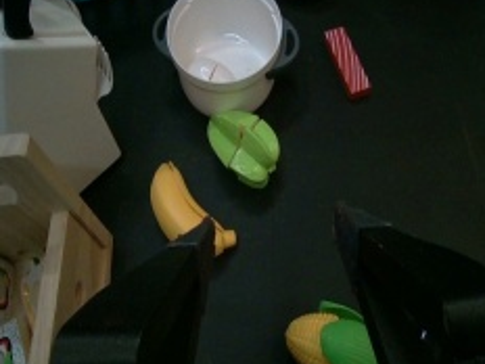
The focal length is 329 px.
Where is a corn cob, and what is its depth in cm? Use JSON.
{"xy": [341, 350], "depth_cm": 23.8}
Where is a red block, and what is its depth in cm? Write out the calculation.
Pixel: (346, 61)
Edges: (337, 67), (358, 57)
Size in pixels = √((358 − 337)² + (67 − 57)²) = 23 px
Real size ≈ 2.8 cm
Depth = focal length × real size / size in pixels = 329 × 2.8 / 23 = 40.1 cm
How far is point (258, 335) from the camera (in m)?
0.286
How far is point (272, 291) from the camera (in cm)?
30.0
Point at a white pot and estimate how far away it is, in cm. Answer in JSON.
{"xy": [224, 36], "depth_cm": 40.0}
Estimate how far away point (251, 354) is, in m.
0.280
